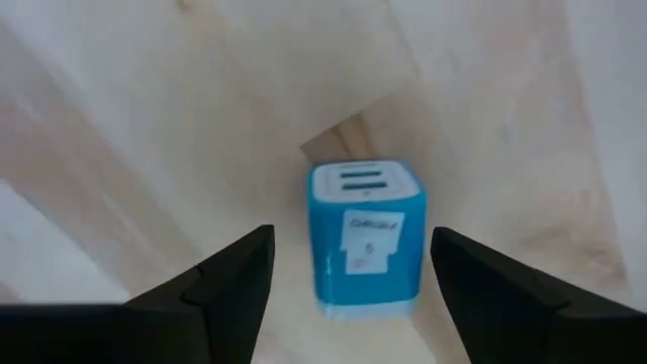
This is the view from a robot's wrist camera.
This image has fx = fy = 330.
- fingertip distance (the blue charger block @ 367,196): 2.9 centimeters
